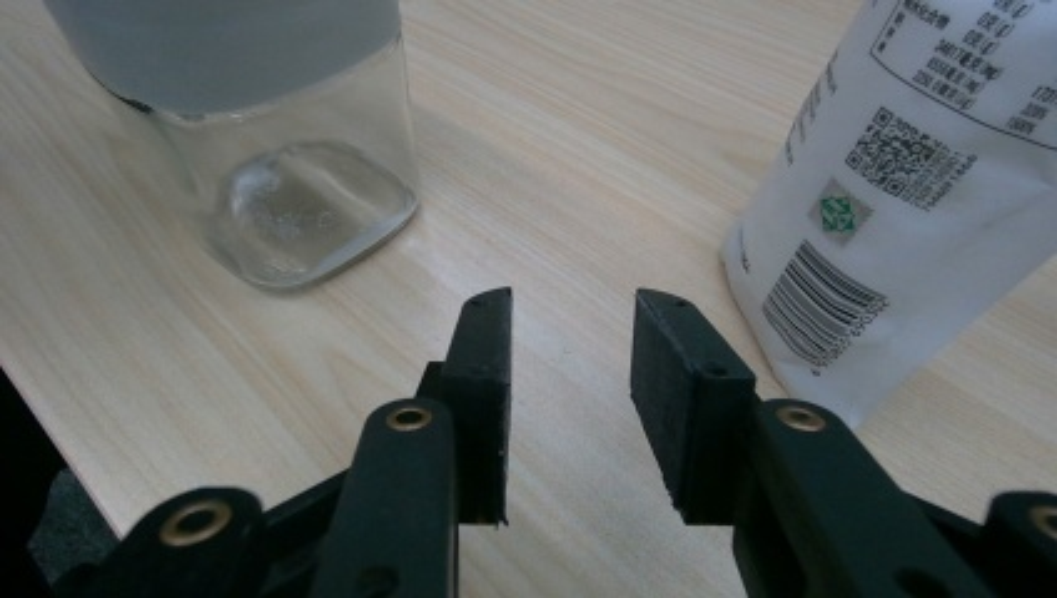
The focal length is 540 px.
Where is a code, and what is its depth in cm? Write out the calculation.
Location: (901, 158)
Endpoints: (892, 193), (925, 132)
Span in the image = √((925 − 892)² + (193 − 132)²) = 69 px
Physical span ≈ 1.4 cm
Depth = focal length × physical span ÷ span in the image = 540 × 1.4 ÷ 69 = 11.0 cm
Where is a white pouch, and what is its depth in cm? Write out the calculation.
Location: (893, 230)
Endpoints: (794, 125), (1039, 265)
Span in the image = √((1039 − 794)² + (265 − 125)²) = 282 px
Physical span ≈ 6.1 cm
Depth = focal length × physical span ÷ span in the image = 540 × 6.1 ÷ 282 = 11.7 cm
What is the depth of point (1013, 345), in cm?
18.3
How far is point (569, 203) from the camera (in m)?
0.21
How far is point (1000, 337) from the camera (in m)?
0.18
